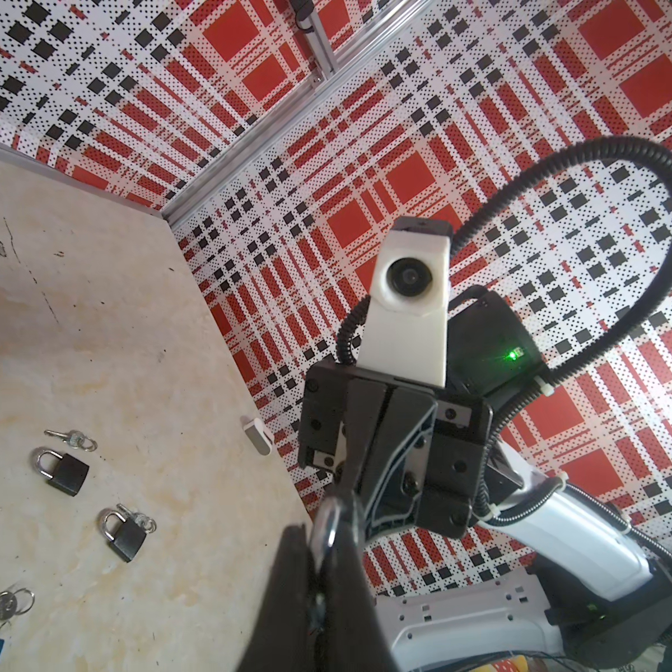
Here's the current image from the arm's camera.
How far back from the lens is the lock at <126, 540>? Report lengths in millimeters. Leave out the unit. 398
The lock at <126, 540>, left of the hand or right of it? left
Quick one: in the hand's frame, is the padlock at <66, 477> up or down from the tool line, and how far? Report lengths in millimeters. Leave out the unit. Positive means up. -204
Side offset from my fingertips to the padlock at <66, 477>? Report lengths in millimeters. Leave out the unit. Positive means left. +246
